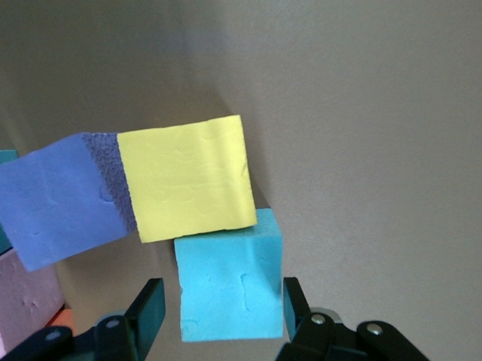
### Fingertips to the adjoining yellow cube, what's the distance? Tell me briefly.
Around 68 millimetres, I'd say.

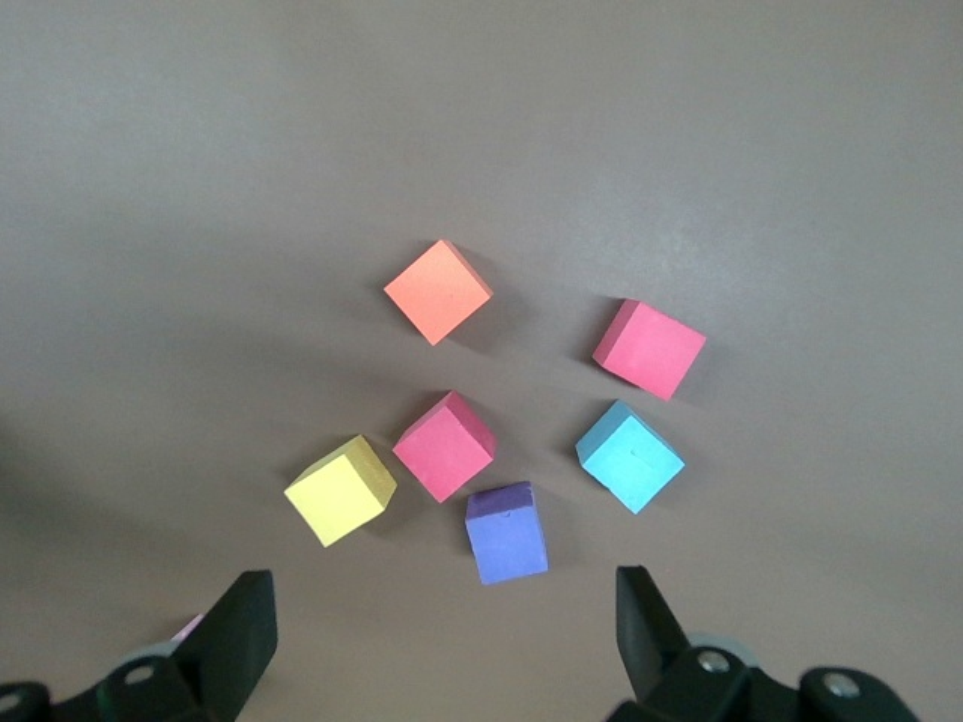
### Fingertips to the yellow block @ column 342, row 489, what's the distance? Tell me briefly.
Around 340 millimetres, I'd say.

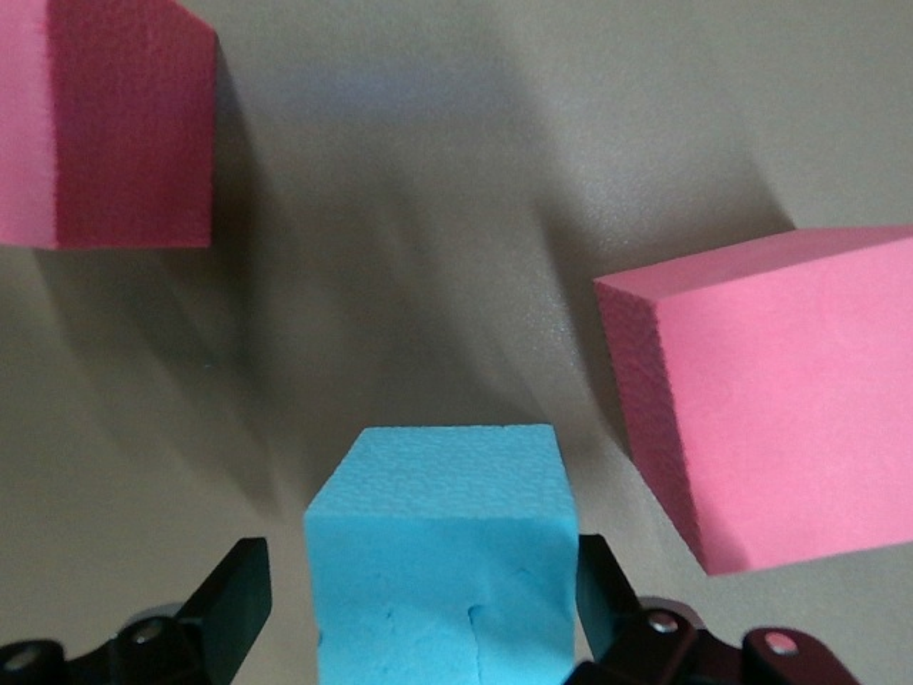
### Fingertips to the block @ column 442, row 528, what's the distance? Tell me briefly.
Around 57 millimetres, I'd say.

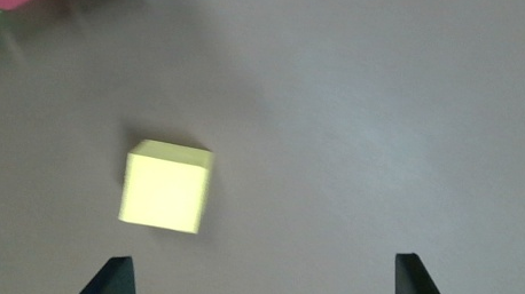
### Fingertips to the yellow block, what's the distance? Tell me briefly.
Around 230 millimetres, I'd say.

